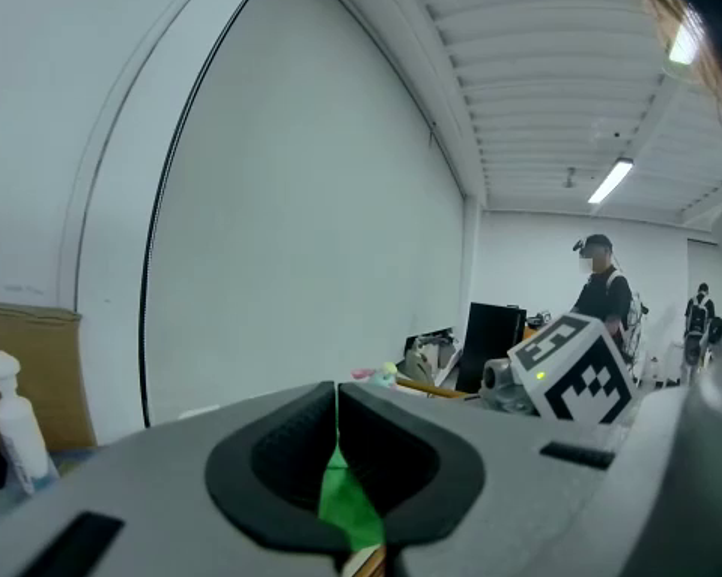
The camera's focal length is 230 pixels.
(1) Work out how far point x=498, y=151 is from the camera's viewpoint. [m] Round it.
Solution: 2.5
(2) Work out how far point x=474, y=209 is from the camera's viewpoint. [m] Round it.
Solution: 3.4
(3) Work out how far point x=482, y=260 is from the camera's viewpoint. [m] Round it.
Solution: 4.0
(4) Work out how far point x=340, y=278 is from the camera's viewpoint. [m] Round it.
Solution: 1.0
(5) Work out how far point x=480, y=96 is from the camera's viewpoint. [m] Round it.
Solution: 1.7
(6) Work out how far point x=342, y=244 is from the camera's viewpoint. [m] Round it.
Solution: 1.0
